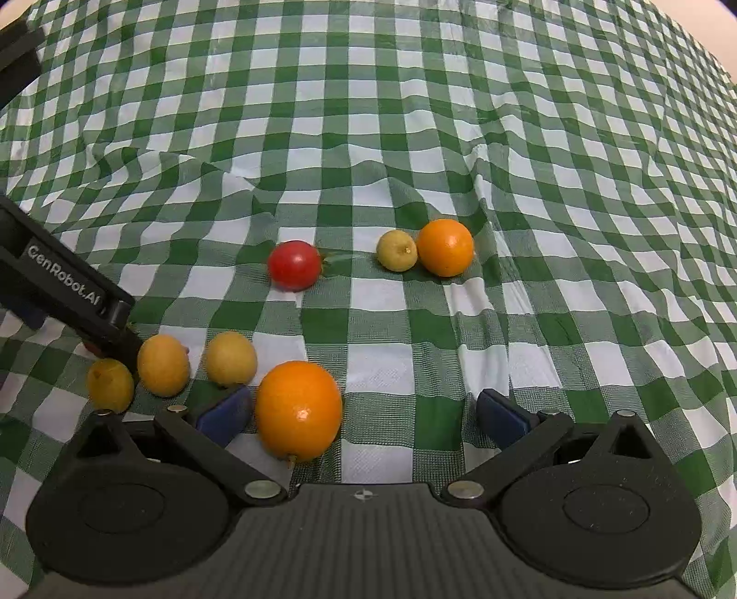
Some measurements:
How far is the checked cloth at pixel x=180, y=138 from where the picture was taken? About 32.3 cm
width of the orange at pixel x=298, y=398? About 3.3 cm
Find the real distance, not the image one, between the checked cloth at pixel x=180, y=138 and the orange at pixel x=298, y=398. About 36.1 cm
